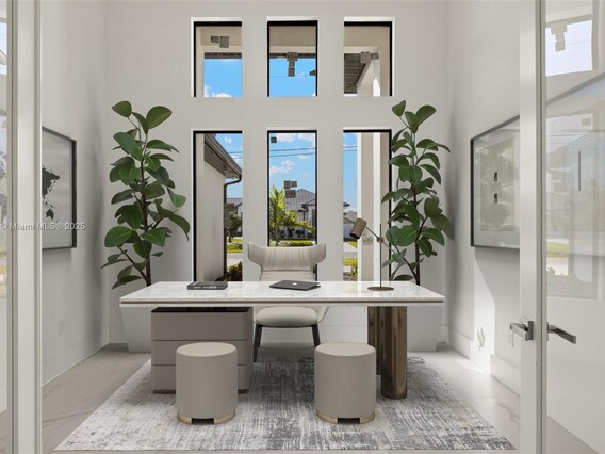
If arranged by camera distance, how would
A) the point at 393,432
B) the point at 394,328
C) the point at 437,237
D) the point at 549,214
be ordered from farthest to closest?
the point at 437,237 → the point at 394,328 → the point at 393,432 → the point at 549,214

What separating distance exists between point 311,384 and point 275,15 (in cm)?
351

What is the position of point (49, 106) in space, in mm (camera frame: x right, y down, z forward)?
(-1949, -931, 3539)

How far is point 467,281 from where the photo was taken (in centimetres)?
420

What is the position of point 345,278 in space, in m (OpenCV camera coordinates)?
(0.45, 0.54, 4.91)

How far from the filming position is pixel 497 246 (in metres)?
3.49

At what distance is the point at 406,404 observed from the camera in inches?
121

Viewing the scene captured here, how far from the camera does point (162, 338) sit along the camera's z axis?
3.18 metres

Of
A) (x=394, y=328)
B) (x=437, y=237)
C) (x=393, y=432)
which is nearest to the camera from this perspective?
(x=393, y=432)

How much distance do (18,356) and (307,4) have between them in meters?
4.50

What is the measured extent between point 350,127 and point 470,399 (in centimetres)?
274

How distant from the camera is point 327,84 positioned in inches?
186

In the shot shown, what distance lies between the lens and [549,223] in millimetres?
1151

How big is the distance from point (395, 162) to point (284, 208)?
4.24 ft

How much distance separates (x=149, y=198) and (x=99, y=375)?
1.52 m

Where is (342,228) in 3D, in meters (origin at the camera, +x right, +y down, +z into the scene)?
(0.40, 0.02, 4.76)

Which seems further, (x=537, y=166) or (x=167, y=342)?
(x=167, y=342)

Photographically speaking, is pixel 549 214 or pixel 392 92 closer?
pixel 549 214

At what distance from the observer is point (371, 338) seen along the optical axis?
12.1 ft

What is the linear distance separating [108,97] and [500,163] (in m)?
3.71

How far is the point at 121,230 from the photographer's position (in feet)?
13.2

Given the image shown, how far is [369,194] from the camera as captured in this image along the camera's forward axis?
5257mm

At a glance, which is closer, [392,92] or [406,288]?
[406,288]
